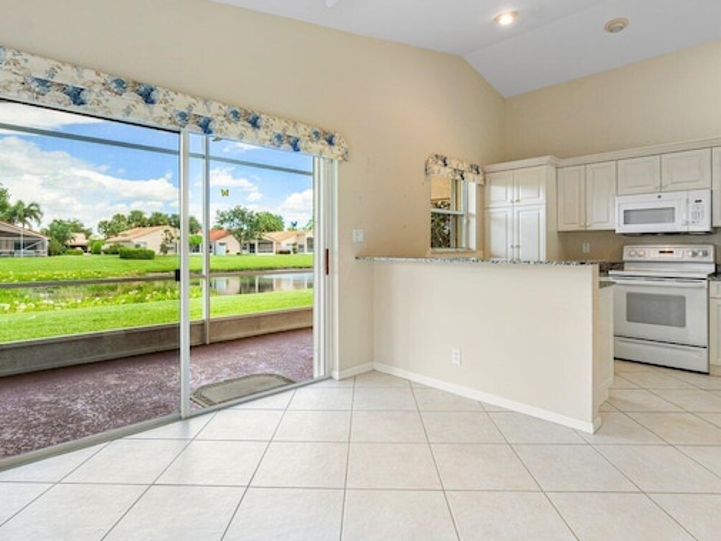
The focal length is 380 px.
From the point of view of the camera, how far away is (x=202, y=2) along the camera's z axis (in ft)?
8.49

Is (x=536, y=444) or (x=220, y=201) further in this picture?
(x=220, y=201)

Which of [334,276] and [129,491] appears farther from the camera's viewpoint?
[334,276]

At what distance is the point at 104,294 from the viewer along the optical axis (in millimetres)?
3609

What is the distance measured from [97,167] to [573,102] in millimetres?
5186

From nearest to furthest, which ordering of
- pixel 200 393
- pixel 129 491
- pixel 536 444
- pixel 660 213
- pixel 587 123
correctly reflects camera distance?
pixel 129 491 → pixel 536 444 → pixel 200 393 → pixel 660 213 → pixel 587 123

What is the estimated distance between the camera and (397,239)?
12.5ft

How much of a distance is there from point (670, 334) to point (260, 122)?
13.5 feet

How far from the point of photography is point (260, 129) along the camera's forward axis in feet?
9.18

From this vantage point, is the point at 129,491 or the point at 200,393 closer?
the point at 129,491

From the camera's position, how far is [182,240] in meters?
2.61

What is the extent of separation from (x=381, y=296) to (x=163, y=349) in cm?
225

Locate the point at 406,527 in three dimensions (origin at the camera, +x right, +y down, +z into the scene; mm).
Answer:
(190, 1058, 1604)

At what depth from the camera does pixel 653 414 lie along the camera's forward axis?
8.65ft

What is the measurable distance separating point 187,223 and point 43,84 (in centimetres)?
101

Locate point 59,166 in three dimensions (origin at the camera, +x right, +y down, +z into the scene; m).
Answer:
(-2.61, -0.91, 3.35)

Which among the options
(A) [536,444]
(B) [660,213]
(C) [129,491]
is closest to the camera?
(C) [129,491]

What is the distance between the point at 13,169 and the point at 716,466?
17.0ft

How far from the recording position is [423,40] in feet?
12.3

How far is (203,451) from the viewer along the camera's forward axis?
2.23 metres

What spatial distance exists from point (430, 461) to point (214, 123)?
2.50m

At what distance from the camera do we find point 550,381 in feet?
8.37

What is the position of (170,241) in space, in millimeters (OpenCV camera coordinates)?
(-1447, -222, 2949)
